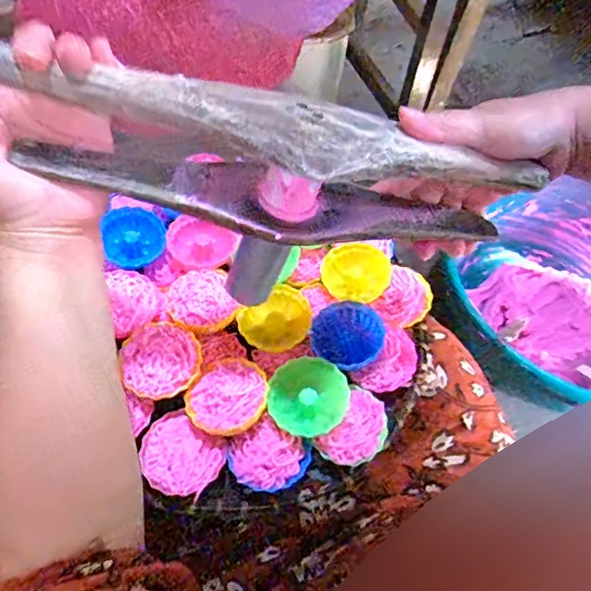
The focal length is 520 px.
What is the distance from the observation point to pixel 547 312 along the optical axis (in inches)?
34.68

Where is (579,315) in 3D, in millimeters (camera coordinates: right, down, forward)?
(455, 30, 847)

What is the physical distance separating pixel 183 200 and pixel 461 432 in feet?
1.400

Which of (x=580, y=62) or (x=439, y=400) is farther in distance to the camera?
(x=580, y=62)

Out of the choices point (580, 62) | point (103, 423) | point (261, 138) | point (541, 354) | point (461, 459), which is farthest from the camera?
point (580, 62)

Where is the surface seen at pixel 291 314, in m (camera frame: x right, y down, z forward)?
(-0.003, 0.015, 0.452)

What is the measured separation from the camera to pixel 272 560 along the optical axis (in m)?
0.551

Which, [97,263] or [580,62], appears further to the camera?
[580,62]

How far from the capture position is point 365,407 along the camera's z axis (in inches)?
16.73

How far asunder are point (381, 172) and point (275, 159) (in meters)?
0.060

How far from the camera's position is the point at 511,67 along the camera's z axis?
65.33 inches

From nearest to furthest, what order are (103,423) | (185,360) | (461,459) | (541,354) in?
(103,423)
(185,360)
(461,459)
(541,354)

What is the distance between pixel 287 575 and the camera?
1.768ft

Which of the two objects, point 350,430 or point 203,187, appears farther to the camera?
point 350,430

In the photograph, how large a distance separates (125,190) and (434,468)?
43.4 centimetres

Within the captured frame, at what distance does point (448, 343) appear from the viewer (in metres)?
0.658

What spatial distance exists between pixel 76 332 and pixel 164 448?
14.5cm

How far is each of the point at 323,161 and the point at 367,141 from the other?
1.26 inches

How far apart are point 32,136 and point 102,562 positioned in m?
0.220

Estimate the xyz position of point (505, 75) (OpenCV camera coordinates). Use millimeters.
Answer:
(711, -746, 1707)

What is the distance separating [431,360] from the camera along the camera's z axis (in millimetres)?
626

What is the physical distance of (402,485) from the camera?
1.859 feet

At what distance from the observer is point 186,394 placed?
0.405 m
